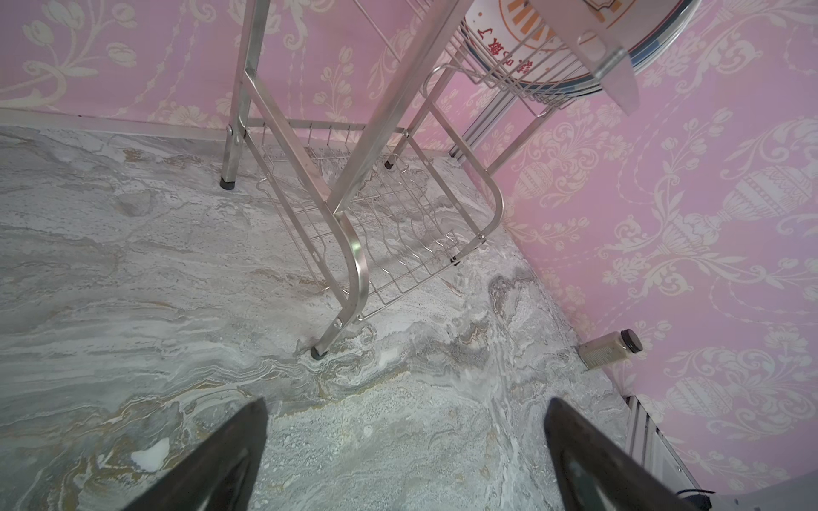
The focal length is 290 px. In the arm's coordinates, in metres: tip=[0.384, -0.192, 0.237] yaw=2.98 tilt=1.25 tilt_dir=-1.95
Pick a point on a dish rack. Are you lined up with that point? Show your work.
Dish rack: at (384, 226)
Going straight down, the gripper lands at: (254, 480)
Offset right in the picture ≈ 0.104 m
Offset up in the picture ≈ 0.330 m
Picture right, in the arm's axes = (cos(yaw), sin(yaw)) = (cos(2.98), sin(2.98)) = (-0.987, 0.161)
Picture up, in the arm's axes = (-sin(yaw), cos(yaw)) = (-0.161, -0.987)
Move = offset right × picture right + offset up × picture up = 0.104 × (-0.987, 0.161) + 0.330 × (-0.161, -0.987) = (-0.156, -0.309) m
Target = tip + move = (0.384, -0.192) + (-0.156, -0.309) = (0.228, -0.501) m
Length of the move = √((-0.156)² + (-0.309)²) = 0.346 m
Lined up (within 0.02 m)? 0.346 ≥ 0.02, so no
